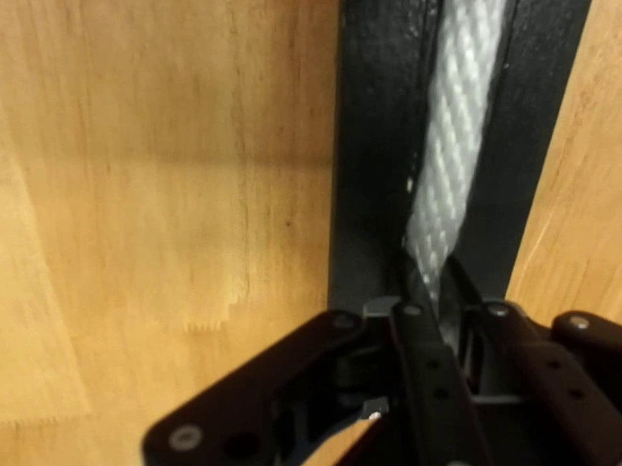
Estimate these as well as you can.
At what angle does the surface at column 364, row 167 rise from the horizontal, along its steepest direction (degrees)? 13
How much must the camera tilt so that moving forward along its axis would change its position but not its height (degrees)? 58
